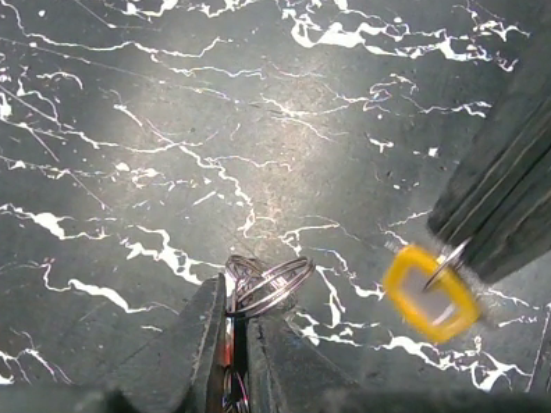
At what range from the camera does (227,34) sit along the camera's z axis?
0.405m

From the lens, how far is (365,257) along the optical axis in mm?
369

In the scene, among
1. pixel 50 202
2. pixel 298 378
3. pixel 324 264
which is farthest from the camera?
pixel 50 202

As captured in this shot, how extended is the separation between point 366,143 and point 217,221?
4.57 inches

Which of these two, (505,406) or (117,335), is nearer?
(505,406)

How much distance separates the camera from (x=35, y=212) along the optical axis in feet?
1.293

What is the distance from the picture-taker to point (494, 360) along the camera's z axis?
1.153ft

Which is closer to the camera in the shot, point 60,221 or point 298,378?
point 298,378

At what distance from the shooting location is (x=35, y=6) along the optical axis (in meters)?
0.424

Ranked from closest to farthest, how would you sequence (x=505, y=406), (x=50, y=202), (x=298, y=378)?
1. (x=505, y=406)
2. (x=298, y=378)
3. (x=50, y=202)

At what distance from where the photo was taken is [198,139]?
393 millimetres

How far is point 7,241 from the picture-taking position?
39.2cm

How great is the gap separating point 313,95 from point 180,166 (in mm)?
107

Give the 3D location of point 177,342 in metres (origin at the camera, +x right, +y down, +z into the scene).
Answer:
(-0.018, 0.025, 0.098)

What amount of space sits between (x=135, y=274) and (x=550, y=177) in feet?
1.080

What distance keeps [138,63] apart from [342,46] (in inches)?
5.95

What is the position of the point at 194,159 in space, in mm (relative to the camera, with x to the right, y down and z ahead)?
(-59, -34, 391)

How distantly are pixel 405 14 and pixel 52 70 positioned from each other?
10.47 inches

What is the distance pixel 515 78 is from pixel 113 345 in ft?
1.129

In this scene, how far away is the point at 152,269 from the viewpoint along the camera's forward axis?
0.380 meters

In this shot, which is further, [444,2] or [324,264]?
[444,2]

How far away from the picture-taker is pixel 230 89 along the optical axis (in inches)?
15.65

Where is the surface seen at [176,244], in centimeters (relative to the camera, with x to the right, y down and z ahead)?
(-7.0, 2.7, 38.1)
